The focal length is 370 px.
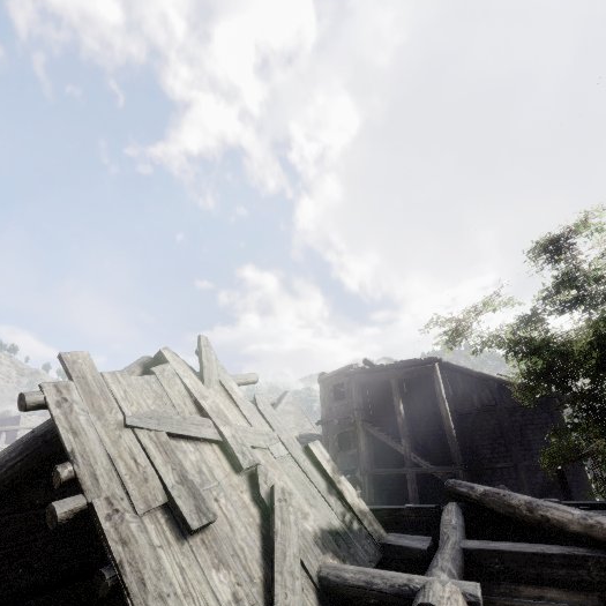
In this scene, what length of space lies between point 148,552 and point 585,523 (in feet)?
18.8

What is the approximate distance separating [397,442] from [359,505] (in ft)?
54.4

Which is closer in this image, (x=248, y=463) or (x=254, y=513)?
(x=254, y=513)

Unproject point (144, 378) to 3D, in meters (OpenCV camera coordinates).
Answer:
(-2.40, 1.17, 5.45)

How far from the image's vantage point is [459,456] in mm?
17842

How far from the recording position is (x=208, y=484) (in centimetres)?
455

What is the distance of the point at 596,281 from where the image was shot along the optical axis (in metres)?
11.5

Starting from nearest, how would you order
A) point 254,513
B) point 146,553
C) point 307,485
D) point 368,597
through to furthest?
point 146,553 < point 368,597 < point 254,513 < point 307,485

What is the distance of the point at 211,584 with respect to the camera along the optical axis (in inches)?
140

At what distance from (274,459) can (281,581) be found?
184 cm

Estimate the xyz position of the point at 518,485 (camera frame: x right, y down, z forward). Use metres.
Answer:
(10.70, 9.18, 18.15)

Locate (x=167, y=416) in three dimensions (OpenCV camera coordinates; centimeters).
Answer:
(-187, 159, 496)

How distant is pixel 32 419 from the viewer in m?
48.1

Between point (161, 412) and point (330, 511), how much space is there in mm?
2954

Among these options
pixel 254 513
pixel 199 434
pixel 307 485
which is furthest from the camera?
pixel 307 485

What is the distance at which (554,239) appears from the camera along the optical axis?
37.9 feet

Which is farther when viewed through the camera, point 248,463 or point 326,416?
point 326,416

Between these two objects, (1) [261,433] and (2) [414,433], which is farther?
(2) [414,433]

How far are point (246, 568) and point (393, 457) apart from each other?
62.8 feet

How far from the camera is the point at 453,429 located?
18424 millimetres

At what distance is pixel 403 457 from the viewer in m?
20.8

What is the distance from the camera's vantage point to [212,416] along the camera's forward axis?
551 centimetres

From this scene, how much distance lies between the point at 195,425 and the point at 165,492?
116cm
